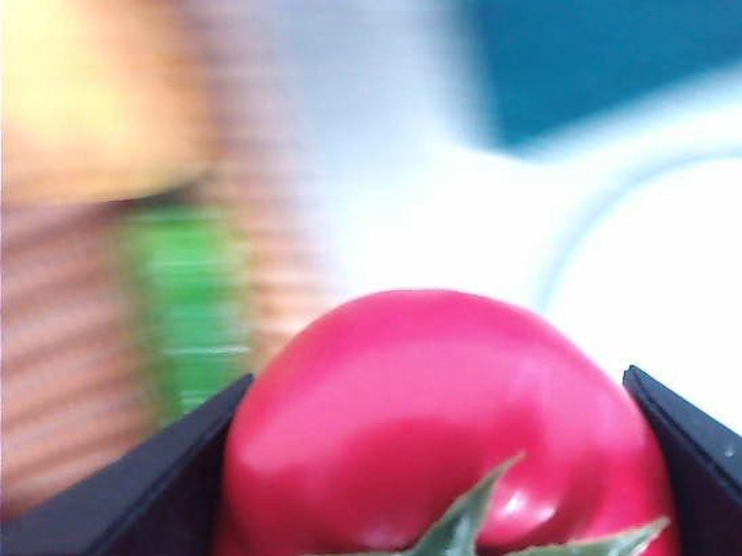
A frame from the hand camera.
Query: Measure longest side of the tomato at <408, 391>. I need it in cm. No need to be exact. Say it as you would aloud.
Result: Six centimetres
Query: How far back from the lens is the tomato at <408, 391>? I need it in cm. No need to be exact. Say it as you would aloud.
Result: Eight centimetres
